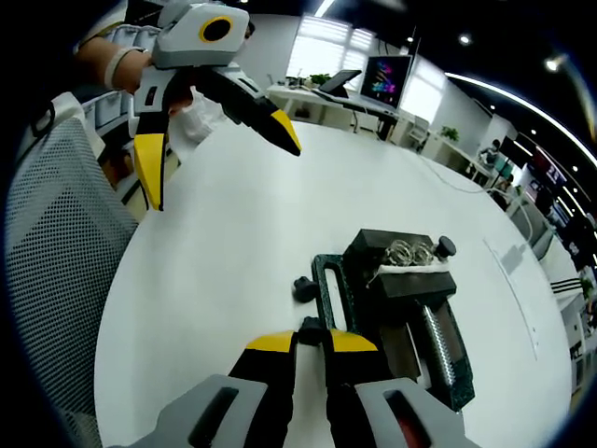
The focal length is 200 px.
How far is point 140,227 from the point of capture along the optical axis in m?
0.152

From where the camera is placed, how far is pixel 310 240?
189 millimetres

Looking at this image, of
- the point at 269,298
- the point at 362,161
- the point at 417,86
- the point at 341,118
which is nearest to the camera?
the point at 269,298

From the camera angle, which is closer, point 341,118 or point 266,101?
point 266,101

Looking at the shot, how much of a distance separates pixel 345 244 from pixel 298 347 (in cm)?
11.2

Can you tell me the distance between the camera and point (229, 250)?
16.0cm

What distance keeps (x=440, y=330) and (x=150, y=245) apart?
0.248 m

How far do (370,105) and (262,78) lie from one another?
11.803ft

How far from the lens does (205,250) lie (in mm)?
155

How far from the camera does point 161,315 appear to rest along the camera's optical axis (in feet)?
0.349

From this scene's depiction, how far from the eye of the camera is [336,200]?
0.249m

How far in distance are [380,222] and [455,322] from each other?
151mm

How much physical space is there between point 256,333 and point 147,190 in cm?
11.1

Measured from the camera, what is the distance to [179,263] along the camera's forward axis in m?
0.139

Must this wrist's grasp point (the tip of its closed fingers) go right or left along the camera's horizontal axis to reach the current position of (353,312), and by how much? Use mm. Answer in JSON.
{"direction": "right", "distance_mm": 30}

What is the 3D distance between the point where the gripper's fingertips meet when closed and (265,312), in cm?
3.5

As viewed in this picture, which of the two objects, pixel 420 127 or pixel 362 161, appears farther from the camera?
pixel 420 127

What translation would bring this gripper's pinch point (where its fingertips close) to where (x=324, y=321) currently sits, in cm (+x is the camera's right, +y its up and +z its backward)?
(0.8, 0.2, -0.5)

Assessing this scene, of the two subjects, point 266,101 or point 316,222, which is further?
point 316,222

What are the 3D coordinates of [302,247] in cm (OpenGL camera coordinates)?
(-0.4, -1.1, -18.1)

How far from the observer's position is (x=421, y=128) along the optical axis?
3.059m

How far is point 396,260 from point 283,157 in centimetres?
25.7

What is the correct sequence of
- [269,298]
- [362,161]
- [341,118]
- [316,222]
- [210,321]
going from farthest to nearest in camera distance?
[341,118], [362,161], [316,222], [269,298], [210,321]

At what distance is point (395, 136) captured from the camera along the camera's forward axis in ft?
11.916

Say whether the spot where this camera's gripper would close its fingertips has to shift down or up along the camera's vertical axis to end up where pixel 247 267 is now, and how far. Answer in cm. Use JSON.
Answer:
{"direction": "up", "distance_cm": 3.7}

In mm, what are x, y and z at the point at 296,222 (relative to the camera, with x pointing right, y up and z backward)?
(-11, 14, -203)

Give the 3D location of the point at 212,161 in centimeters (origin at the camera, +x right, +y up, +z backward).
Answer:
(-14.6, 11.6, -26.5)
